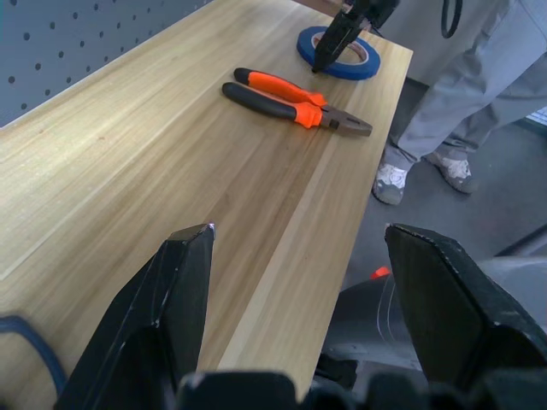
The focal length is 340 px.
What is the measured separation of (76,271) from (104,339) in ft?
0.585

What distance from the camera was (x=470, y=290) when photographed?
6.5 centimetres

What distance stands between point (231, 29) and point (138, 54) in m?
0.134

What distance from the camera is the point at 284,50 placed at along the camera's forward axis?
42.7cm

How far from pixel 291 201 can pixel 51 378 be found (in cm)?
19.5

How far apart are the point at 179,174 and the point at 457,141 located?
1.303 m

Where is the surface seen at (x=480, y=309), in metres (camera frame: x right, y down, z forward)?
(0.039, 0.019, 0.062)

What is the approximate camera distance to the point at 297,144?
0.327 metres

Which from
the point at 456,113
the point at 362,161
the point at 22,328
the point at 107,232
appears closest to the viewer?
the point at 22,328

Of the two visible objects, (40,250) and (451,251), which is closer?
(451,251)

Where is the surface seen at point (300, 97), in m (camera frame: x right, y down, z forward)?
(0.028, -0.113, 0.351)

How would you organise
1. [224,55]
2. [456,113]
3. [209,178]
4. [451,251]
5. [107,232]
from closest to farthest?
[451,251]
[107,232]
[209,178]
[224,55]
[456,113]

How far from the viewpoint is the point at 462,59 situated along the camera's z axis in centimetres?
95.7

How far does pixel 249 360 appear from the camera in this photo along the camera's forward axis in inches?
8.06

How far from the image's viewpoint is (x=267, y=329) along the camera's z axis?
21.7 centimetres

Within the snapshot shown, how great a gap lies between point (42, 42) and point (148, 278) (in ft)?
0.972

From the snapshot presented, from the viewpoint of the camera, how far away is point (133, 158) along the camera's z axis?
0.272m

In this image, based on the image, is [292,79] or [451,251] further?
[292,79]

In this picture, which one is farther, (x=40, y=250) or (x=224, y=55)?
(x=224, y=55)

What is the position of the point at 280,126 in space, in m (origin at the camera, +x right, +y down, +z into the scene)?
(0.007, -0.080, 0.337)

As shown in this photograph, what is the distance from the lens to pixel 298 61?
0.419m

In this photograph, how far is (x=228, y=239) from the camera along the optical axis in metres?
0.250

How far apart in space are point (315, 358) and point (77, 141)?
0.244m
